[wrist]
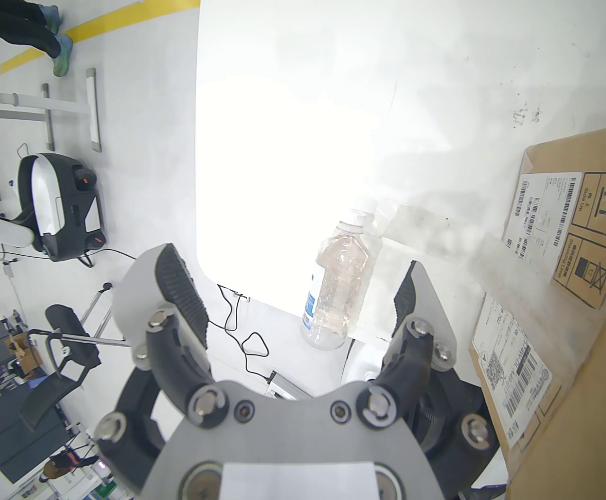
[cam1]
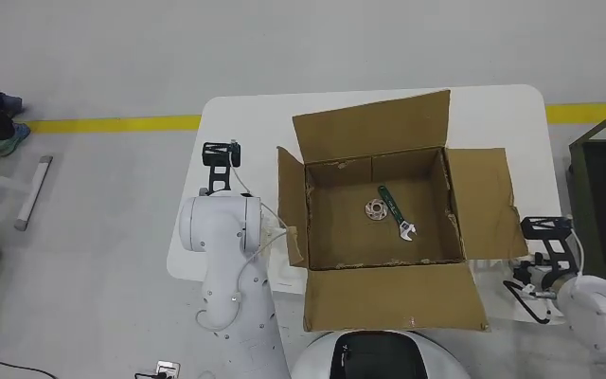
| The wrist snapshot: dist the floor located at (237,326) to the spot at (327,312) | 112.1 centimetres |
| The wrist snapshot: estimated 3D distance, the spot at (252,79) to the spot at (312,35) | 9.0 centimetres |
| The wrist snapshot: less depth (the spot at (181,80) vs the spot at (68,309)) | the spot at (181,80) |
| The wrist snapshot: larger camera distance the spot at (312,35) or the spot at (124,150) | the spot at (124,150) |
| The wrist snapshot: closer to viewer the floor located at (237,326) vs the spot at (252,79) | the spot at (252,79) |
